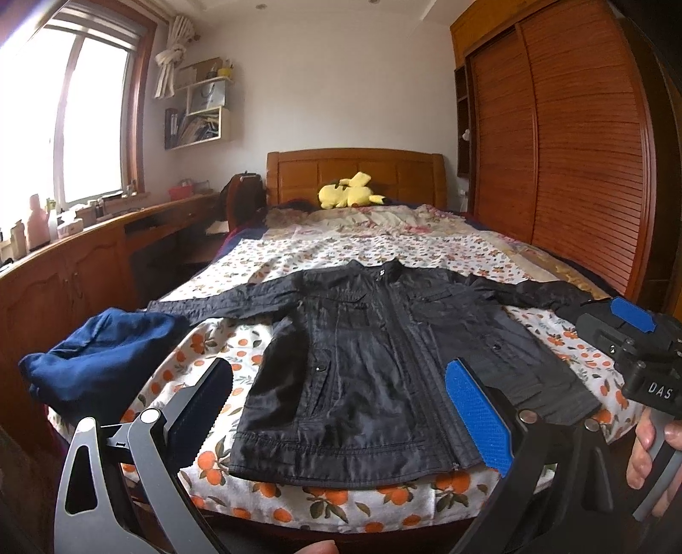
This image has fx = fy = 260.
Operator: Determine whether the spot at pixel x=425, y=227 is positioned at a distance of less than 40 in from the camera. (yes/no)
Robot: No.
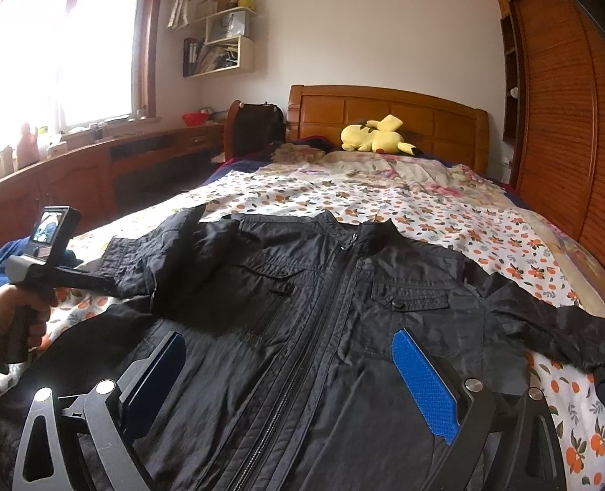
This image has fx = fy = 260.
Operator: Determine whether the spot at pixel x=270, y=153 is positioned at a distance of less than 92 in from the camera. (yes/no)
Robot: Yes.
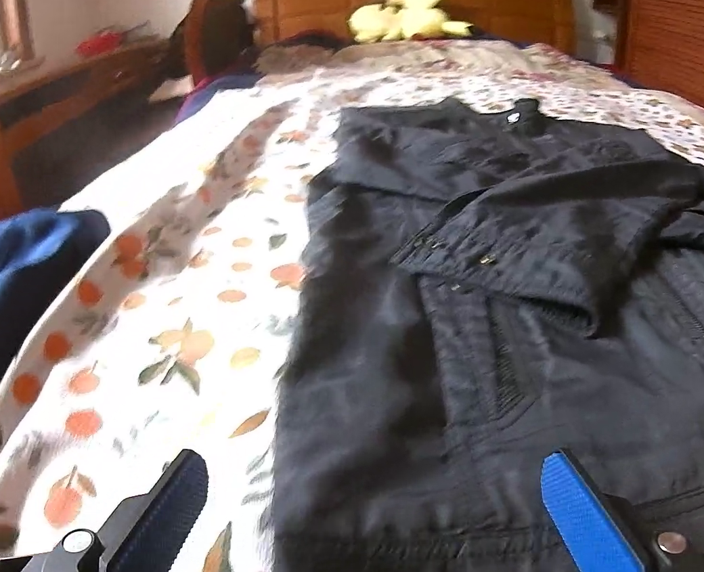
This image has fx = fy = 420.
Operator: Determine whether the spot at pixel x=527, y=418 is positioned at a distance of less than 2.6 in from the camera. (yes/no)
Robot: No.
